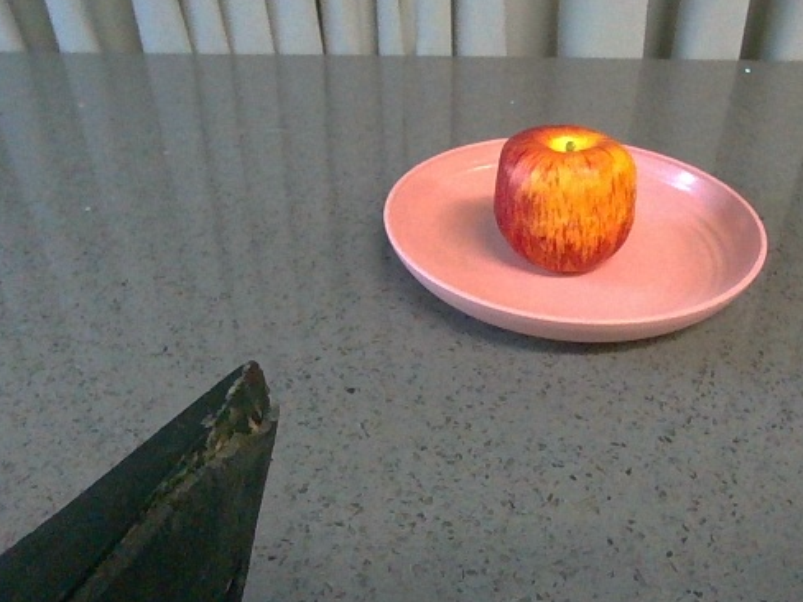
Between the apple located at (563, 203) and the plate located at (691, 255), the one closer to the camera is the apple.
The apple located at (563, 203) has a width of 6.6 centimetres.
